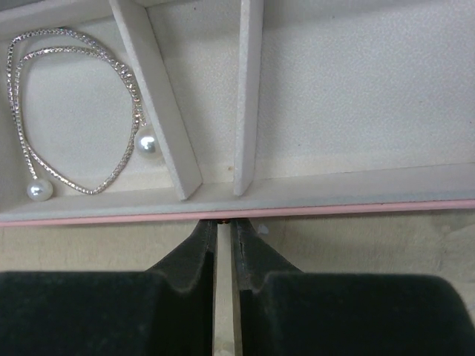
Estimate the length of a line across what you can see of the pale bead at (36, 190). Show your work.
Real size ~ 1.3 cm
Opposite edges: (27, 190), (53, 190)
Apparent size = 53 - 27 = 26 px
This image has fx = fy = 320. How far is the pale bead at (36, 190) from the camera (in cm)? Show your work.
Distance = focal length * real size / apparent size = 320 * 1.3 / 26 = 16.0 cm
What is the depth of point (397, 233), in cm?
13.8
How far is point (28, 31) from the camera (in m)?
0.143
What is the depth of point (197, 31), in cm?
13.0
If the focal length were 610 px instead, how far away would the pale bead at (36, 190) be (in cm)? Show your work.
Distance = focal length * real size / apparent size = 610 * 1.3 / 26 = 30.5 cm
